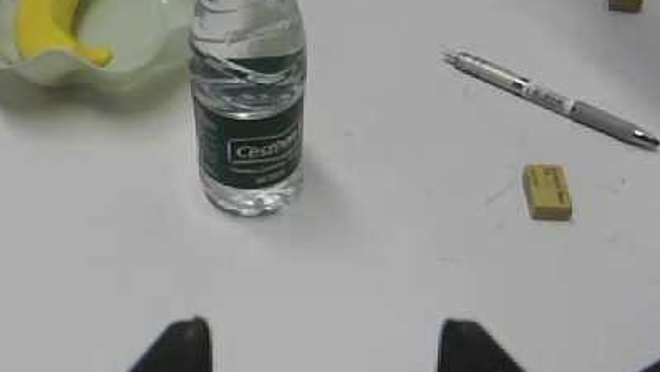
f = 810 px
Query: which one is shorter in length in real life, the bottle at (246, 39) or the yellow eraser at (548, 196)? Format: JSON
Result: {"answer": "yellow eraser"}
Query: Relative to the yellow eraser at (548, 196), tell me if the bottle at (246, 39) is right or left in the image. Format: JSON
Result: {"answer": "left"}
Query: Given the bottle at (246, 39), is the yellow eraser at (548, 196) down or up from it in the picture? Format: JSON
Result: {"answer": "down"}
